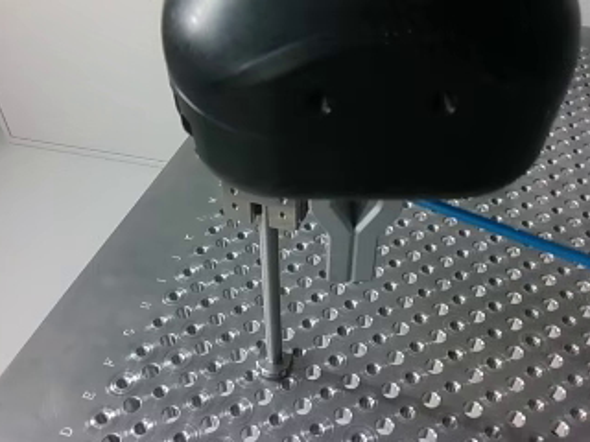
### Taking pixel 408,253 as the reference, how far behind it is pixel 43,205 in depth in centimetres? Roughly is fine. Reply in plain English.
I'd say 111 centimetres.

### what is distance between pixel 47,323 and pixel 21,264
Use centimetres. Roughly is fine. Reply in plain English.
It's about 112 centimetres.

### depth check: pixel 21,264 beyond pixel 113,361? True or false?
true

